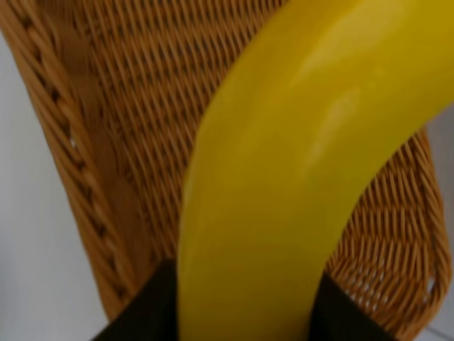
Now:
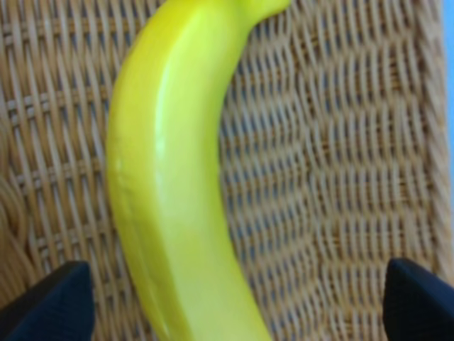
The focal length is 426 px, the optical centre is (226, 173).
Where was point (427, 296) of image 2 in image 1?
on the gripper
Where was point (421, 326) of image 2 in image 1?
on the gripper
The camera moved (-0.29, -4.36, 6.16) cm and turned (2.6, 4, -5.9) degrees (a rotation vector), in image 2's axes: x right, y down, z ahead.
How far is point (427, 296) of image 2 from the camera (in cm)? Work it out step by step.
Match in image 1: it moves with the camera, so can't triangulate
Depth ~ 10.0 cm
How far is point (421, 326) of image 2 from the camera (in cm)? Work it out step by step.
Match in image 1: it moves with the camera, so can't triangulate
Depth ~ 10.3 cm
